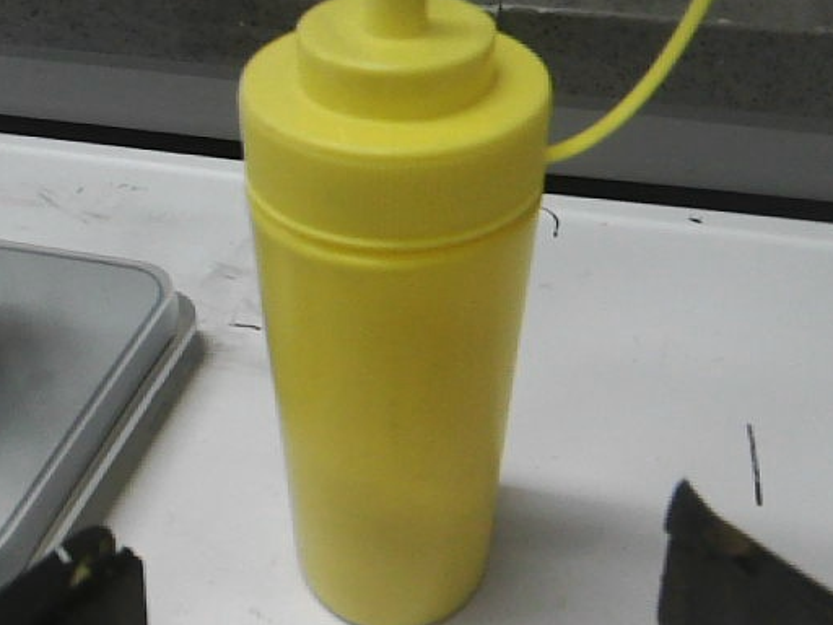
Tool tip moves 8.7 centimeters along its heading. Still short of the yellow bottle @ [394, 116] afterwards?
No
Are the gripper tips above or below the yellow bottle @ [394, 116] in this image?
Below
